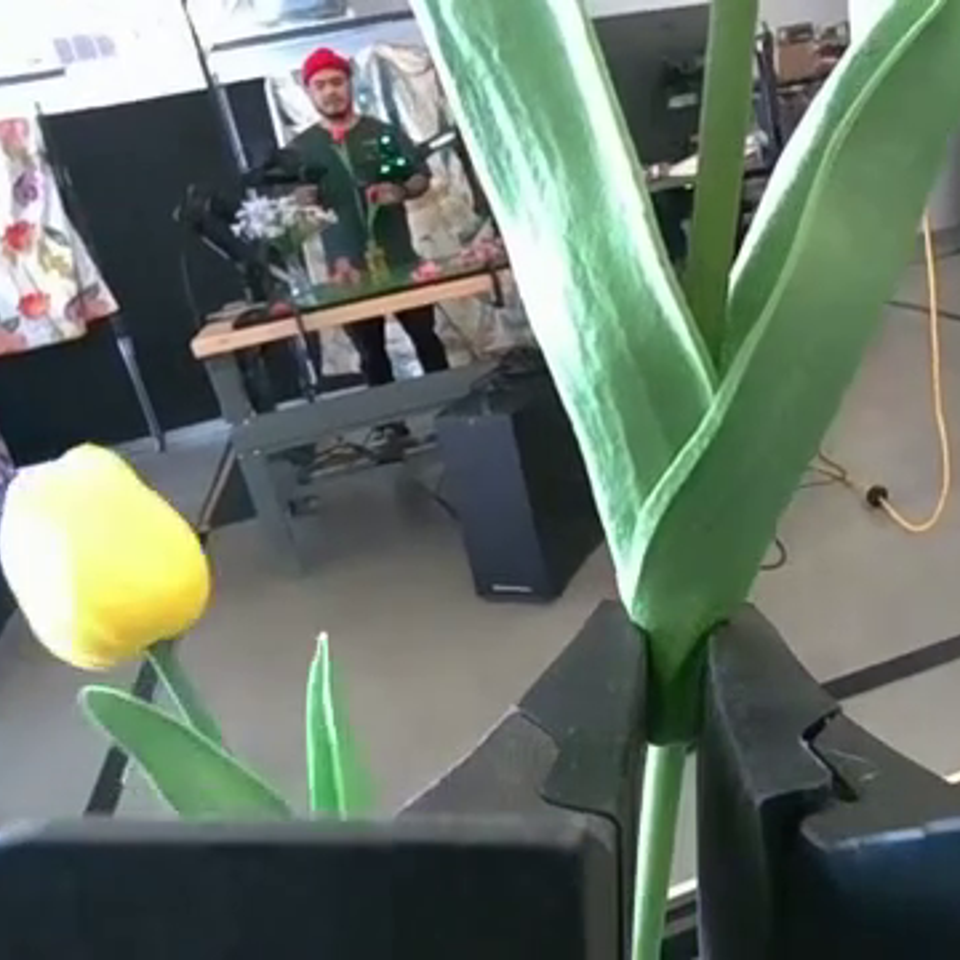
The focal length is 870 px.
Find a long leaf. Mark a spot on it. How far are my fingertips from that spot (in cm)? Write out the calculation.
Where the fingertips would meet: pixel (650, 639), depth ≈ 11.0 cm
Long leaf: pixel (518, 57), depth ≈ 9.5 cm
Forward = object depth - fingertip depth = 9.5 - 11.0 = -1.5 cm
Right of the fingertips ≈ -1.6 cm
Down from the fingertips ≈ -6.7 cm
Straight-line distance = √(forward² + right² + down²) = √((-1.5)² + (-1.6)² + (-6.7)²) = 7.0 cm
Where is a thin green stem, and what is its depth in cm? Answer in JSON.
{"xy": [726, 108], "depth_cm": 9.7}
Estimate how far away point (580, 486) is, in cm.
258.5
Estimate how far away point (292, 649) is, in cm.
242.6
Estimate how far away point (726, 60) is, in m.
0.10
